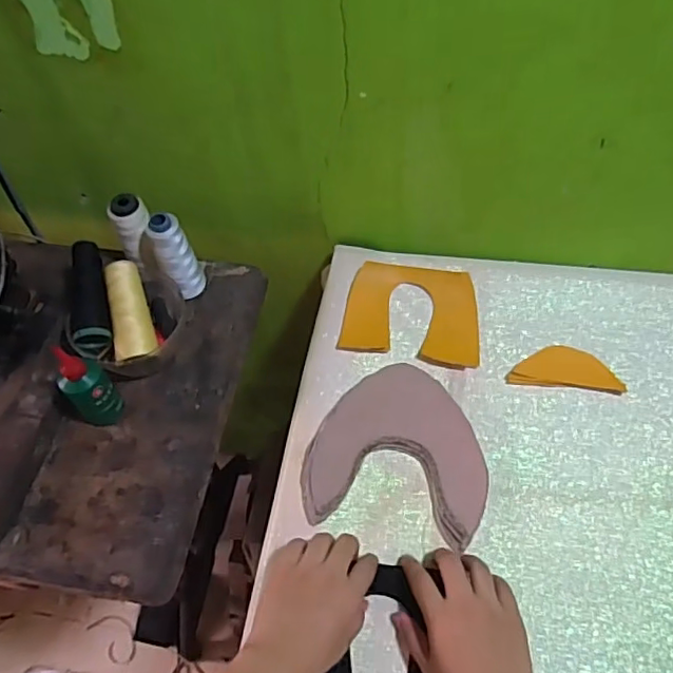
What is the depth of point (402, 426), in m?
0.57
